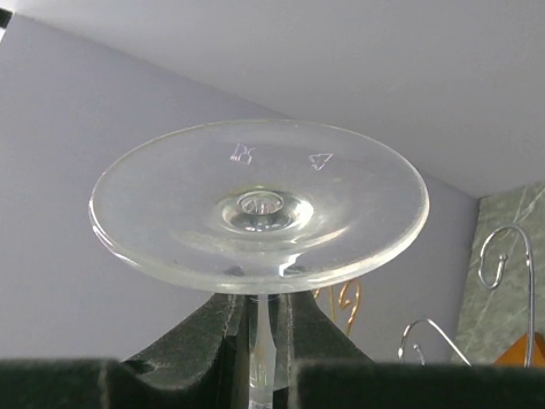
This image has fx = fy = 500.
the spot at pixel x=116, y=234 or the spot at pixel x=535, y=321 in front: The spot at pixel x=116, y=234.
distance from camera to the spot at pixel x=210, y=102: 85.8 cm.
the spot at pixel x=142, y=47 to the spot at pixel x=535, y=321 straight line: 73.1 cm.
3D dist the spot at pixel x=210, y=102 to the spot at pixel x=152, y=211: 76.9 cm.
